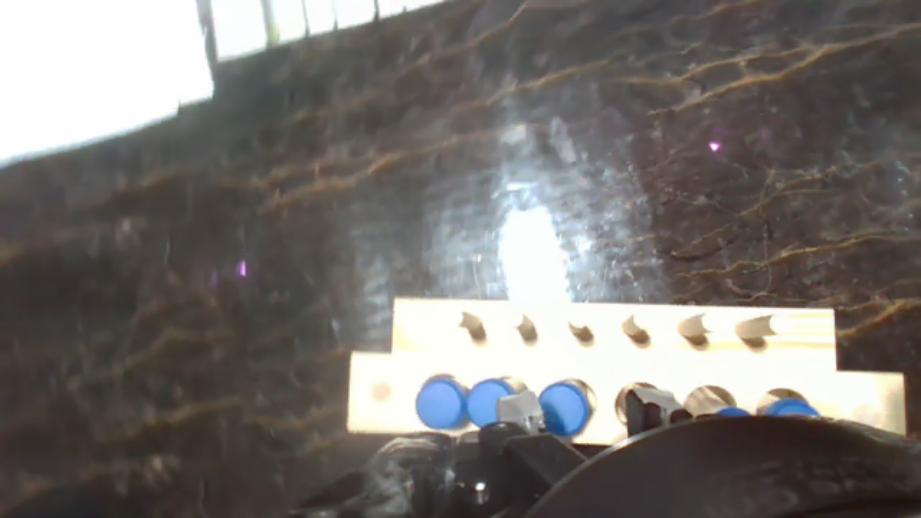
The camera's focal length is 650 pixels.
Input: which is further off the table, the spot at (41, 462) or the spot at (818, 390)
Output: spot at (818, 390)
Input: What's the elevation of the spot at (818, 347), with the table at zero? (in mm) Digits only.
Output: 15
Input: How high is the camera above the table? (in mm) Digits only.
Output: 377
